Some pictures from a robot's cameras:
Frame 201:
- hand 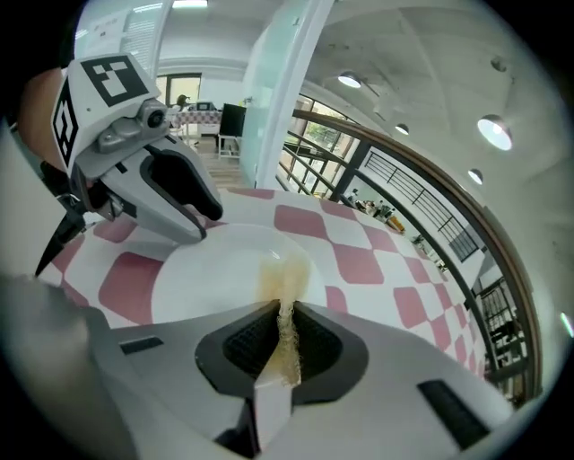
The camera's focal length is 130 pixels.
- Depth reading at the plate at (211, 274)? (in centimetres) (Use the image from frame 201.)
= 11.3
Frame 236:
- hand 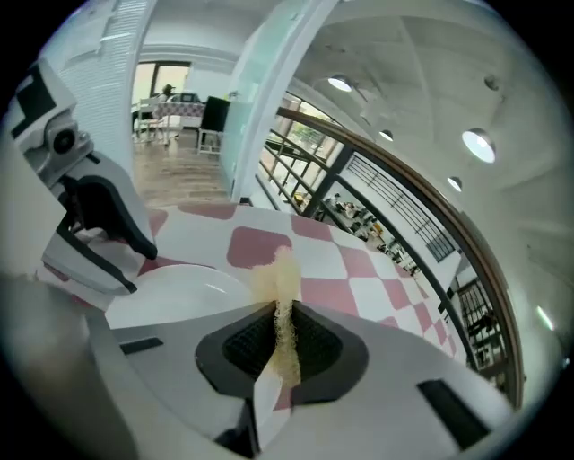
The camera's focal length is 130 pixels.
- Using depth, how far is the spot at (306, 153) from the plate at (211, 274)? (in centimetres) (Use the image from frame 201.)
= 433.4
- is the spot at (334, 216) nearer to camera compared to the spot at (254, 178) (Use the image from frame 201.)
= Yes.
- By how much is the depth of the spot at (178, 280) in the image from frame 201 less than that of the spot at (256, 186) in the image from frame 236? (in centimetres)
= 118.7
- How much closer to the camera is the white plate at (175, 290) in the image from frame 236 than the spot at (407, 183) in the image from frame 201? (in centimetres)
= 383.0
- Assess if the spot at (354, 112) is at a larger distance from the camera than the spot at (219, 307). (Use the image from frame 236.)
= Yes.
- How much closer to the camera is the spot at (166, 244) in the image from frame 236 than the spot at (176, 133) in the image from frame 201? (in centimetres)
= 170.3
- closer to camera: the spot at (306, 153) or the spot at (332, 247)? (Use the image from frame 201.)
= spot at (332, 247)
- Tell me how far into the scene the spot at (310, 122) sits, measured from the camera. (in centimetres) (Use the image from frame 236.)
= 71.2
